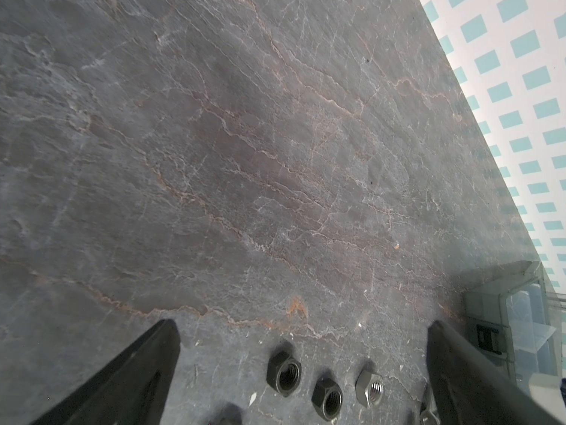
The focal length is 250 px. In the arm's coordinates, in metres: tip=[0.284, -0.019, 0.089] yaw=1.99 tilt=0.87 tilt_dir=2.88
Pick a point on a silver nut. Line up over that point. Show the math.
Silver nut: at (370, 388)
Where the gripper would land: (218, 298)
Error right in the image ≈ 0.128 m
Error up in the image ≈ -0.081 m
Image right, in the arm's axes = (cos(yaw), sin(yaw)) = (cos(1.99), sin(1.99)) = (-0.407, 0.913)
Image up, in the arm's axes = (-sin(yaw), cos(yaw)) = (-0.913, -0.407)
Move = error right × image right + error up × image up = 0.128 × (-0.407, 0.913) + (-0.081) × (-0.913, -0.407) = (0.022, 0.150) m
Goal = tip + move = (0.284, -0.019) + (0.022, 0.150) = (0.306, 0.131) m
Length of the move = √(0.022² + 0.150²) = 0.152 m
Lined up already (within 0.02 m)? 0.152 ≥ 0.02, so no
